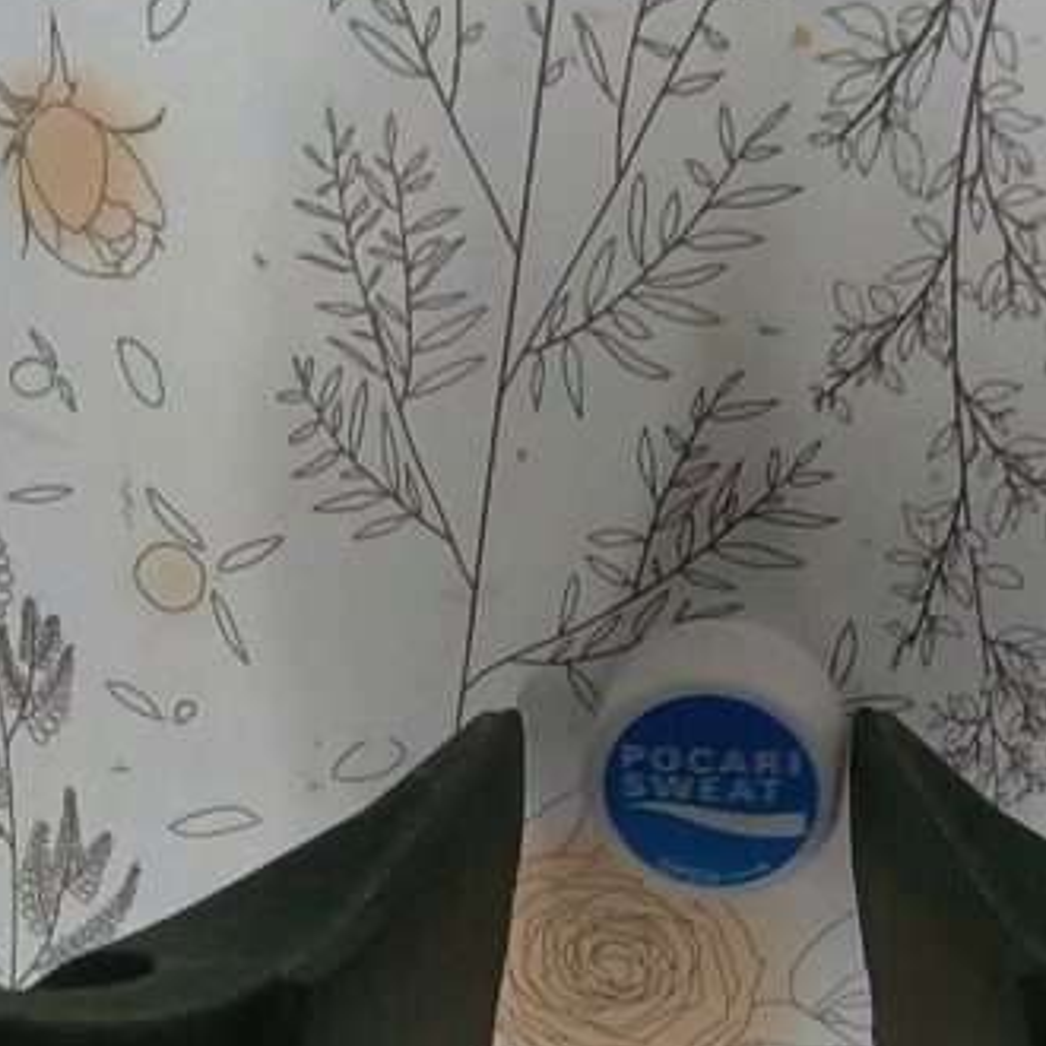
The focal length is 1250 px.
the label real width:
1 inch.
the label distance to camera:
5 inches.
